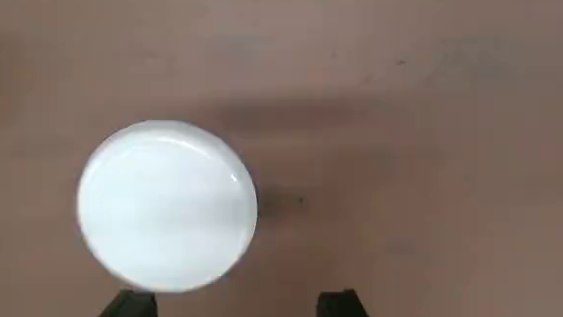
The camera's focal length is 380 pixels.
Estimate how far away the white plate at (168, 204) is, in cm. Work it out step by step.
Physical size ≈ 17.7 cm
Opposite edges: (77, 206), (256, 206)
Size in pixels = 256 − 77 = 179 px
Depth = focal length × physical size ÷ size in pixels = 380 × 17.7 ÷ 179 = 37.6 cm
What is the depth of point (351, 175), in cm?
38.2
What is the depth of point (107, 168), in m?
0.355
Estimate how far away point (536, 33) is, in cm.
34.2
